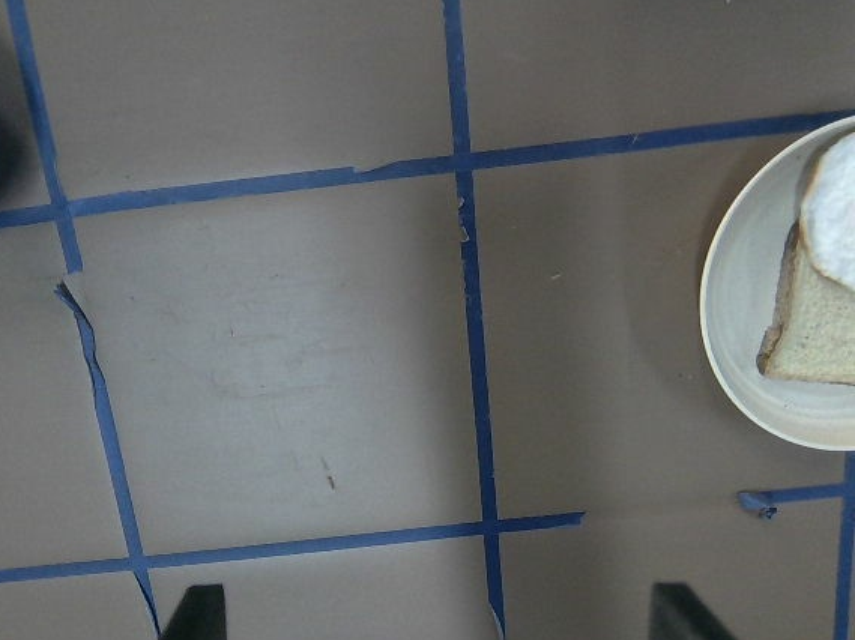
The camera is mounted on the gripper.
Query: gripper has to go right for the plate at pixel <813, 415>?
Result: yes
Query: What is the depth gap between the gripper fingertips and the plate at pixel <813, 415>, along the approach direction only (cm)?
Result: approx. 28.0 cm
